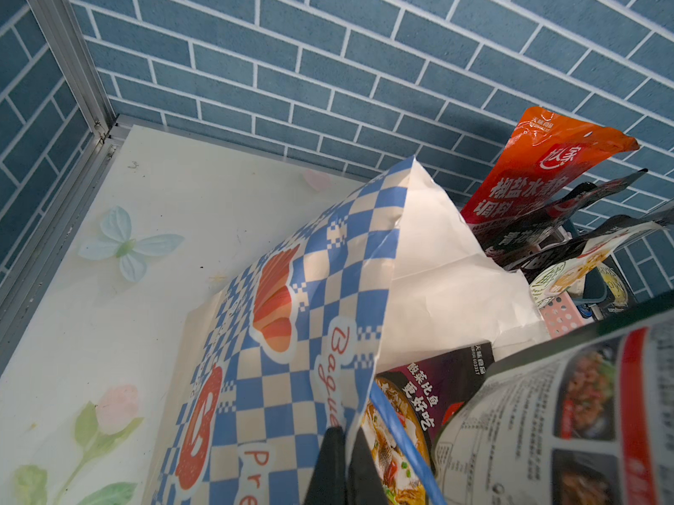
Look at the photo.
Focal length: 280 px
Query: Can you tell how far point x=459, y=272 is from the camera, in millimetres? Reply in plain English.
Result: The z-distance from the camera to point x=459, y=272 is 199 mm.
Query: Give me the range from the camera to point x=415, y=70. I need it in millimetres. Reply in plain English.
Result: Point x=415, y=70 sits 449 mm from the camera.
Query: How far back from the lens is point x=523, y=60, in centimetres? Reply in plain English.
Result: Point x=523, y=60 sits 43.4 cm from the camera.
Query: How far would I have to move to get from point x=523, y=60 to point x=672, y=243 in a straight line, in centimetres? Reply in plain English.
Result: The distance separating point x=523, y=60 and point x=672, y=243 is roughly 61.9 cm.
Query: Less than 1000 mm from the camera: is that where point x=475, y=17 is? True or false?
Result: True
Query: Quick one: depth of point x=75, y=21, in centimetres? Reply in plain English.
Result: From the viewpoint of this photo, point x=75, y=21 is 42.8 cm away.
